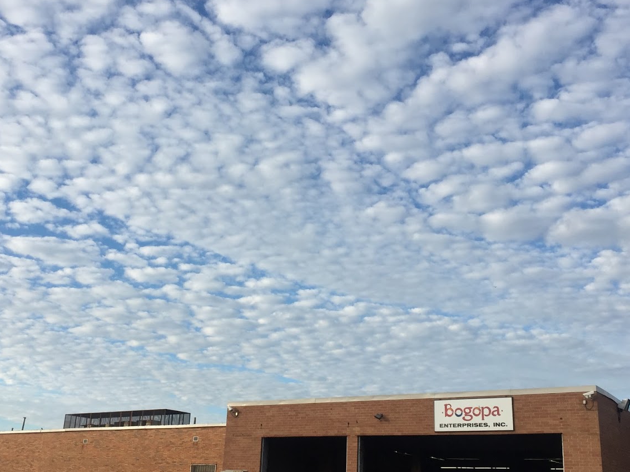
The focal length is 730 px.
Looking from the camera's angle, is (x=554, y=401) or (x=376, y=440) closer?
(x=554, y=401)

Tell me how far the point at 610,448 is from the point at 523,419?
9.53 ft

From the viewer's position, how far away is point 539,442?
31.1m

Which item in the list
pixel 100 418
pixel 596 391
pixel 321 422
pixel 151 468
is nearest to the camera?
pixel 596 391

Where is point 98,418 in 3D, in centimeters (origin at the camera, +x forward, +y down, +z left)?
(4822, 1239, 1463)

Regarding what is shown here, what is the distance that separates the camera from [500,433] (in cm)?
2624

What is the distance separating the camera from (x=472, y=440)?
32067mm

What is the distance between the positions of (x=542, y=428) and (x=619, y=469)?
2.99 m

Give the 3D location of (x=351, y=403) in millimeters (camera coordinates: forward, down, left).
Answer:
(29211, 6767, -1440)

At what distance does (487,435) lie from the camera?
2882cm

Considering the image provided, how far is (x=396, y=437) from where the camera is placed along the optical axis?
106 ft

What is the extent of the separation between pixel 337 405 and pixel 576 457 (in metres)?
9.32

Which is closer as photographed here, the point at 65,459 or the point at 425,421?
the point at 425,421

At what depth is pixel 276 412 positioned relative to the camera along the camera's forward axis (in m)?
30.9

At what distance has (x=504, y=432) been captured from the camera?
26.0 metres

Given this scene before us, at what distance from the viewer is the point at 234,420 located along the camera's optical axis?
32.0 metres

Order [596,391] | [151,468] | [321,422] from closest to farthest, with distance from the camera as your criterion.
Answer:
[596,391] < [321,422] < [151,468]

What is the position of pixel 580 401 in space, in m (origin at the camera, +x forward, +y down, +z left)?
(24.72, 5.56, -8.82)

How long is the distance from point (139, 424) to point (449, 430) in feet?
84.0

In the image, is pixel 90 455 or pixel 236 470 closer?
pixel 236 470

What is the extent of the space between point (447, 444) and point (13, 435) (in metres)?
27.1

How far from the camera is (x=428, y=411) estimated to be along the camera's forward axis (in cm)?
2749

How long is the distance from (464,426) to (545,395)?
314cm
